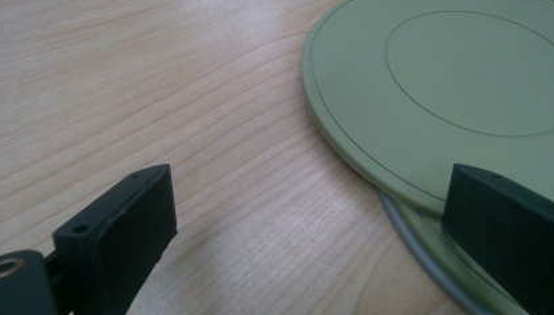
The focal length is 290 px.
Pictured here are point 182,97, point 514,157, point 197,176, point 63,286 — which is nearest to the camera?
point 63,286

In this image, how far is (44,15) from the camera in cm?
18.6

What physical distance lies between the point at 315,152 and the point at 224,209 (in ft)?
0.15

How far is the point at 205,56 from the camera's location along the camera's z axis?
0.529 ft

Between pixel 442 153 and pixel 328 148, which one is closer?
pixel 442 153

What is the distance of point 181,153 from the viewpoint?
12.8 cm

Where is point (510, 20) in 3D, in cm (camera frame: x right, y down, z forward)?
(11.3, -6.6, 14.0)

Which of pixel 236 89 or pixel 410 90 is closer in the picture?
pixel 410 90

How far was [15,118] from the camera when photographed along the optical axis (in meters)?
0.14

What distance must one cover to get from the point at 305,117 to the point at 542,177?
8.8 centimetres

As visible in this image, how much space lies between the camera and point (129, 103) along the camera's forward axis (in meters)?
0.14

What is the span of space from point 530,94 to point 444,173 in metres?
0.05

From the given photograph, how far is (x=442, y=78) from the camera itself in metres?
0.12

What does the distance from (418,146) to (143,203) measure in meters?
0.09

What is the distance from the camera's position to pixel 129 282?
0.07 metres

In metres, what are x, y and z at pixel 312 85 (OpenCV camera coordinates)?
(0.014, -0.029, 0.117)

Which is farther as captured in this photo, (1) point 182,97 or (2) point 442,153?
(1) point 182,97

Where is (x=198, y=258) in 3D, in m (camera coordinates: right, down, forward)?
(-0.028, 0.036, 0.105)

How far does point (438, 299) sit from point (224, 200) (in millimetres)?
84

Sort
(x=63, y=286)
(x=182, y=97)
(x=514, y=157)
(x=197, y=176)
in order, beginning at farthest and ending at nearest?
1. (x=182, y=97)
2. (x=197, y=176)
3. (x=514, y=157)
4. (x=63, y=286)

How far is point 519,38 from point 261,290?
15.5cm

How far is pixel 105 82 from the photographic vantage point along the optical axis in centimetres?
15.3

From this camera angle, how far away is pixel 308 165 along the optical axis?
0.12 m
